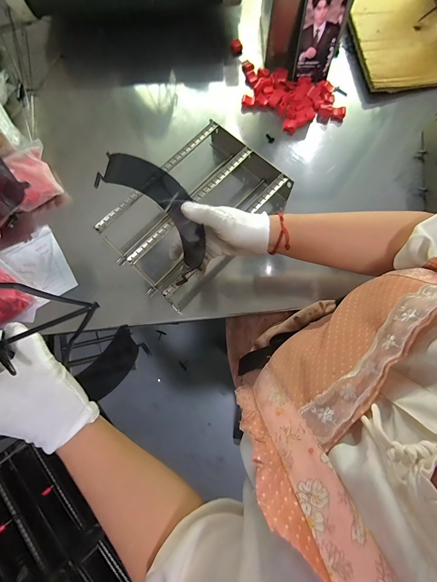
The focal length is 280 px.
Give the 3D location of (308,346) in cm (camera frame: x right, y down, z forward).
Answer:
(9.0, 5.6, 28.0)

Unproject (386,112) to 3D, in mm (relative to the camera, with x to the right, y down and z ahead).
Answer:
(363, -388, 603)

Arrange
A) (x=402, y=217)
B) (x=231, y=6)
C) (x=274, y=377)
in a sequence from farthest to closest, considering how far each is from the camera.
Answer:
(x=231, y=6), (x=402, y=217), (x=274, y=377)

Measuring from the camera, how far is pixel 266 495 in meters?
0.179

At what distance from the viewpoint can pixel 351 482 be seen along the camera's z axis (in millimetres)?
173

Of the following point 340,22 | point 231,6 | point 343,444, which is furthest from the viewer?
point 231,6

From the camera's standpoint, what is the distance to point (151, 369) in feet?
4.304

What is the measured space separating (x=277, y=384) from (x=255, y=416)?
0.037 m

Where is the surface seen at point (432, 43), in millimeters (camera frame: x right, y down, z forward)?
(475, -549, 617)

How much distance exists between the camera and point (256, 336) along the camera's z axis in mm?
532

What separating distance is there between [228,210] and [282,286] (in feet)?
0.944

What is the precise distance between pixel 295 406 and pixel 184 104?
2.058 feet

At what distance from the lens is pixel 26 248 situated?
54.2 centimetres

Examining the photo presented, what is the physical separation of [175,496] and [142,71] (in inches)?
37.50

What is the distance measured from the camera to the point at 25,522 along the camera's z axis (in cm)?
67.6

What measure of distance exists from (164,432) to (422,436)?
4.132 ft

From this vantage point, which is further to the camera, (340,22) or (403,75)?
(403,75)

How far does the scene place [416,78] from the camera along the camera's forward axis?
1.979ft

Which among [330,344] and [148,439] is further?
[148,439]

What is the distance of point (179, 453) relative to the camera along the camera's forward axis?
1226 millimetres

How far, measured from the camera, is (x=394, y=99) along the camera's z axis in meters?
0.603

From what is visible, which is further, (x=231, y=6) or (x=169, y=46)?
(x=169, y=46)

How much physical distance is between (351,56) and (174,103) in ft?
1.364
